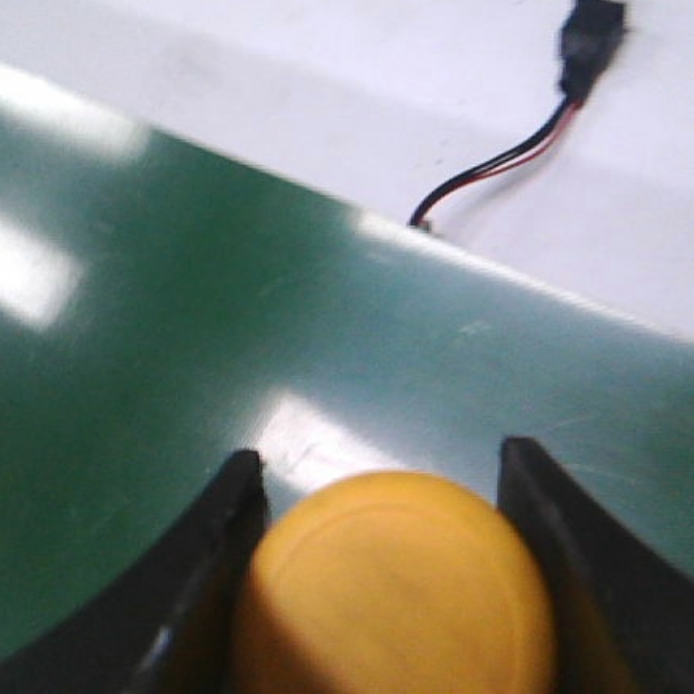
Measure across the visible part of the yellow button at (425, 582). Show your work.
True size ≈ 3.4 cm
Edge pixels: (245, 582), (542, 582)
Size in pixels = 542 − 245 = 297 px
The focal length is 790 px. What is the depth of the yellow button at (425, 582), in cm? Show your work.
Depth = focal length × true size / size in pixels = 790 × 3.4 / 297 = 9.0 cm
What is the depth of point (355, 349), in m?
0.204
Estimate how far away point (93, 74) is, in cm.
36.6
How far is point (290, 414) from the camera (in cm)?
20.2
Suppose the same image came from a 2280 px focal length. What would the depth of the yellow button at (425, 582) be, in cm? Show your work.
Depth = focal length × true size / size in pixels = 2280 × 3.4 / 297 = 26.1 cm
